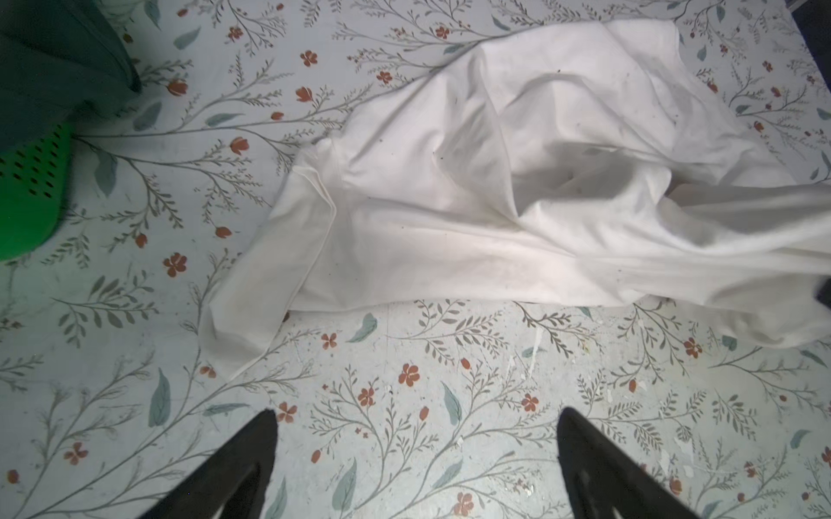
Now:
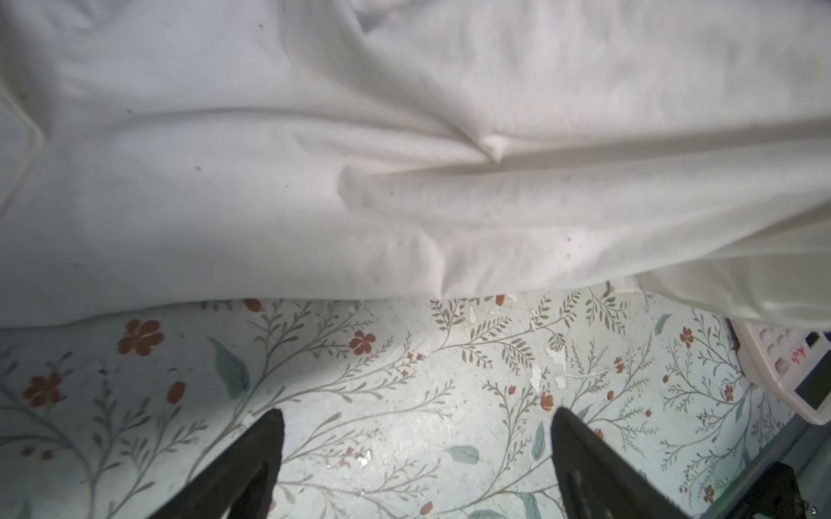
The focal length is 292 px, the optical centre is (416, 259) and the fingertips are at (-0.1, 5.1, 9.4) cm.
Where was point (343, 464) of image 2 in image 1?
[515, 490]
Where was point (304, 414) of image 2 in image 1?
[492, 446]
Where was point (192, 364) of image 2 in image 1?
[432, 397]
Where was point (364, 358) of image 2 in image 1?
[530, 414]
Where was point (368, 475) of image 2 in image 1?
[531, 504]
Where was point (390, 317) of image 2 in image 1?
[549, 387]
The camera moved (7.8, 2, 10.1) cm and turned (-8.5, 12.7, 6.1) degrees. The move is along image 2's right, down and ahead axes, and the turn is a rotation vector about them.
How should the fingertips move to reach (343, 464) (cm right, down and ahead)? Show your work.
Same point in image 1: (515, 490)
Lens distortion: small
Without the rotation = (515, 490) rotated by (8.5, -12.7, -6.1) degrees = (459, 410)
Disparity in x = 459 − 343 = 116 px
Pixels from centre = 459 − 416 = 43 px
Depth = (focal length × move right − pixels from centre × move ahead) / disparity = (292 × 7.8 − 43 × 10.1) / 116 = (2277.6 − 434.3) / 116 = 1843.3 / 116 = 15.9 cm
Right of the camera ≈ -3.9 cm
Down from the camera ≈ 10.5 cm
Offset = (right, down, depth) − fingertips = (-3.9, 10.5, 15.9) − (-0.1, 5.1, 9.4) = (-3.8, 5.4, 6.5) cm
Between the fingers? no
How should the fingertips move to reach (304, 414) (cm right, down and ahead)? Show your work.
Same point in image 1: (492, 446)
Lens distortion: small
Without the rotation = (492, 446) rotated by (8.5, -12.7, -6.1) degrees = (438, 380)
Disparity in x = 438 − 304 = 134 px
Pixels from centre = 438 − 416 = 22 px
Depth = (focal length × move right − pixels from centre × move ahead) / disparity = (292 × 7.8 − 22 × 10.1) / 134 = (2277.6 − 222.2) / 134 = 2055.4 / 134 = 15.3 cm
Right of the camera ≈ -5.9 cm
Down from the camera ≈ 7.6 cm
Offset = (right, down, depth) − fingertips = (-5.9, 7.6, 15.3) − (-0.1, 5.1, 9.4) = (-5.8, 2.5, 5.9) cm
Between the fingers? no
